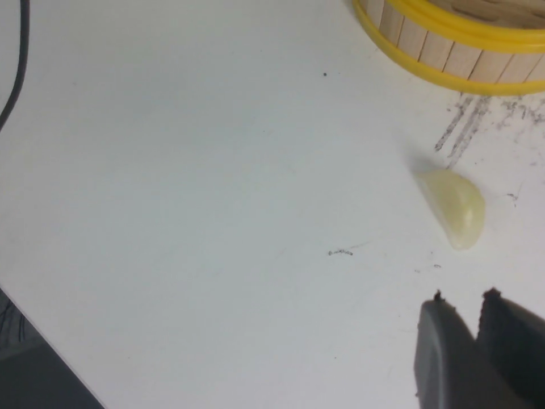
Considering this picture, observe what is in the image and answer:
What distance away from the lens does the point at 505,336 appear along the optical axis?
0.309 ft

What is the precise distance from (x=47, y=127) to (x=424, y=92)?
291 mm

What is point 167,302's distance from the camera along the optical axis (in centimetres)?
35.5

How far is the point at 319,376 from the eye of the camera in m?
0.331

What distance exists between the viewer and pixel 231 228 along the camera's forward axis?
36.6 centimetres

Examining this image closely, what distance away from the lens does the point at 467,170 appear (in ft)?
1.194

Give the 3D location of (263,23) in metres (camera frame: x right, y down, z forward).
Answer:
(-0.007, -0.145, 0.417)

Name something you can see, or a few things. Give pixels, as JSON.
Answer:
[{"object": "black cable", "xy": [4, 115]}]

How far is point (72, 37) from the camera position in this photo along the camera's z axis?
1.415 ft

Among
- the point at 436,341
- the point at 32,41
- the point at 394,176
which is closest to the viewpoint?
the point at 436,341

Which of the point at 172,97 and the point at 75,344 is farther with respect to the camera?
the point at 172,97

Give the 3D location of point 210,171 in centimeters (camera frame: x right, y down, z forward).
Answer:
(-4.6, -2.5, 38.2)

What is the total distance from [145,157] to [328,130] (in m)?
0.140

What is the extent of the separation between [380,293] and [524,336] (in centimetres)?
25.4

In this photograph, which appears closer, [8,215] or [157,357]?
[157,357]

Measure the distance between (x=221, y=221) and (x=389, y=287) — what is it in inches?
4.92

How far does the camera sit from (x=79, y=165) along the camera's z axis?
394 millimetres

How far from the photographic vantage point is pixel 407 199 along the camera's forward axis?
14.21 inches
